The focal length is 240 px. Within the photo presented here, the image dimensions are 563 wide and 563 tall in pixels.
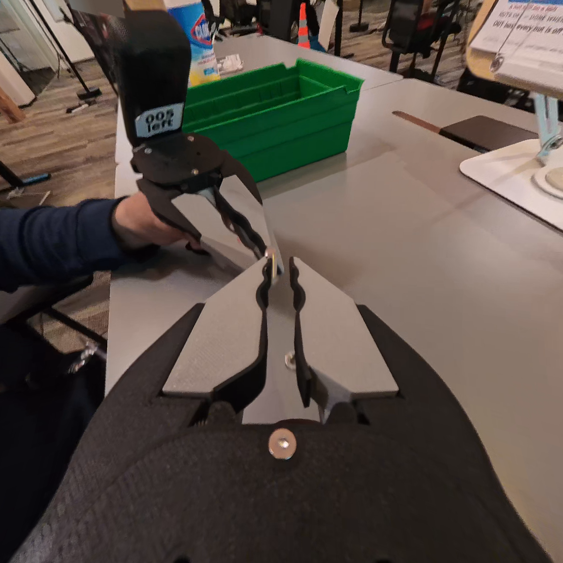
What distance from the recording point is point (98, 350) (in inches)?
13.39

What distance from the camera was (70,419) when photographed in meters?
0.26

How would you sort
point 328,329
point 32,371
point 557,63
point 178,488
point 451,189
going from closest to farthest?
point 178,488 → point 328,329 → point 557,63 → point 32,371 → point 451,189

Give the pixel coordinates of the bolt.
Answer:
(273, 263)

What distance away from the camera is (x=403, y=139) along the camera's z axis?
434 millimetres

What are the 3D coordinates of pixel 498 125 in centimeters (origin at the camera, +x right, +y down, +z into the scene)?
(39.0, -28.0, 42.4)

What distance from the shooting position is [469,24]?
3.32 metres

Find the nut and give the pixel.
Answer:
[289, 361]

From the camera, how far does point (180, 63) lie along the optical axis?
15.5cm

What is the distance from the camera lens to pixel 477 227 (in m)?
0.28

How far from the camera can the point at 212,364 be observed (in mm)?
71

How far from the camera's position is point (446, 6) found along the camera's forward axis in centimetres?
185.2

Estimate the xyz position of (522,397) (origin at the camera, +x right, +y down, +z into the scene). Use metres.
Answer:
(0.183, 0.088, 0.179)

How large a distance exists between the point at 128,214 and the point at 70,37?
6.89m

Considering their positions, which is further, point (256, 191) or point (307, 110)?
point (307, 110)

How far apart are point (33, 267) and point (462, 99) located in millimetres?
825

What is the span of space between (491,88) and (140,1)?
2367mm

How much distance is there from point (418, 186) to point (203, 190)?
306 mm

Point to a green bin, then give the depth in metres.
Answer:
[274,122], 0.331 metres

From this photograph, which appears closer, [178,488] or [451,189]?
[178,488]
